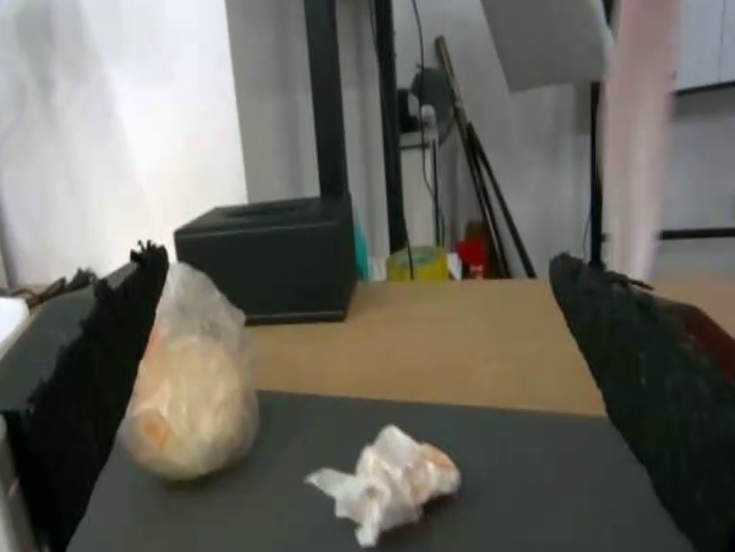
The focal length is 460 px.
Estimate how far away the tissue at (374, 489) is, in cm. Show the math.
Actual span ≈ 7.3 cm
Edge pixels: (335, 515), (439, 449)
Span in pixels = √((439 − 335)² + (515 − 449)²) = 123 px
Distance = focal length × actual span ÷ span in pixels = 460 × 7.3 ÷ 123 = 27.3 cm
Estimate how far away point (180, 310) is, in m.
0.305
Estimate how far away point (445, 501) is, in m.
0.274
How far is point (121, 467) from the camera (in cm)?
33.7
